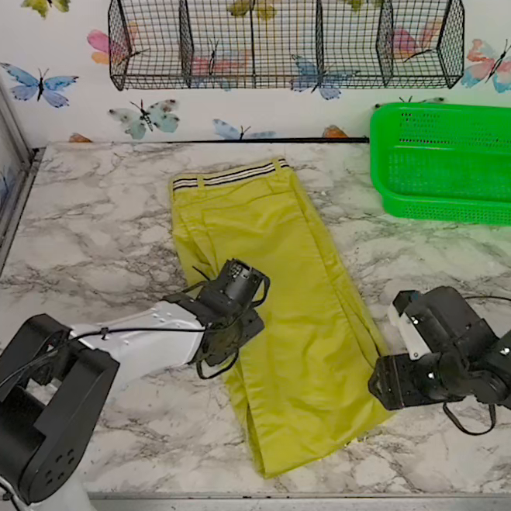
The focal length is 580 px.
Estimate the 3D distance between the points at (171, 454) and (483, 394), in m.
0.470
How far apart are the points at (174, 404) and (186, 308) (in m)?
0.289
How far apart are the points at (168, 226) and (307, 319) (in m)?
0.323
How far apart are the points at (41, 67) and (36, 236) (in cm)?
32.2
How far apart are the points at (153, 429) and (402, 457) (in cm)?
36.9
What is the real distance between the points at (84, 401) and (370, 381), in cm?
44.9
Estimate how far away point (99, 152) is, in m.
1.245
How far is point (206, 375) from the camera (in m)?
0.929
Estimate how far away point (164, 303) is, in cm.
67.7
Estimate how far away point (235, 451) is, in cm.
85.5
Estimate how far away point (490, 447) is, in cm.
85.9
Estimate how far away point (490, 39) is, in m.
1.088
